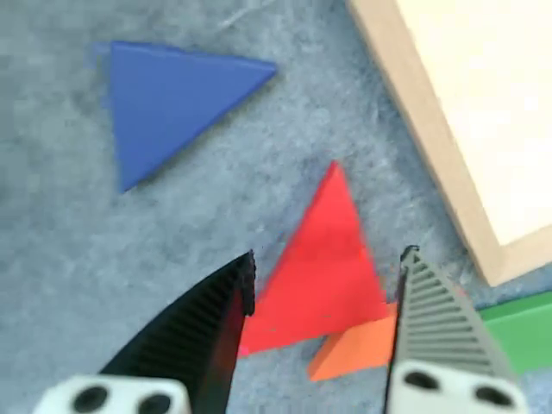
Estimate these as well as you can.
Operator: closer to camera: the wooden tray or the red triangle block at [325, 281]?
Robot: The wooden tray.
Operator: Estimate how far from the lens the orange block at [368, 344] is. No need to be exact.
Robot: 6 inches.
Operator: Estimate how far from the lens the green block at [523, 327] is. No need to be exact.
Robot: 6 inches.
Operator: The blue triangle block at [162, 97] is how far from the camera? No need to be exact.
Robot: 4 inches.
